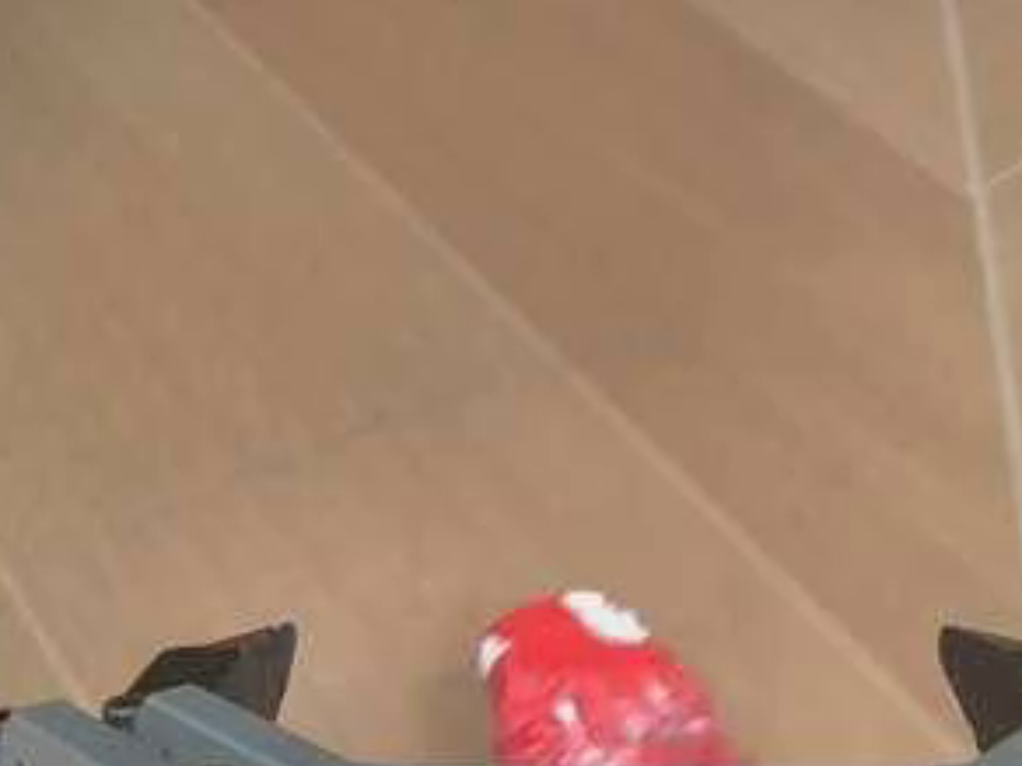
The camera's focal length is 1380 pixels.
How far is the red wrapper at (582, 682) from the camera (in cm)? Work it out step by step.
Actual span: about 4.2 cm
Edge pixels: (481, 682), (698, 682)
Apparent span = 698 - 481 = 217 px
Distance = focal length * actual span / apparent span = 1380 * 4.2 / 217 = 26.7 cm
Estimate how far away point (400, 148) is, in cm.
41.4
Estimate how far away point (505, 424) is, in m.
0.350
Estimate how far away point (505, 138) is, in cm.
42.0
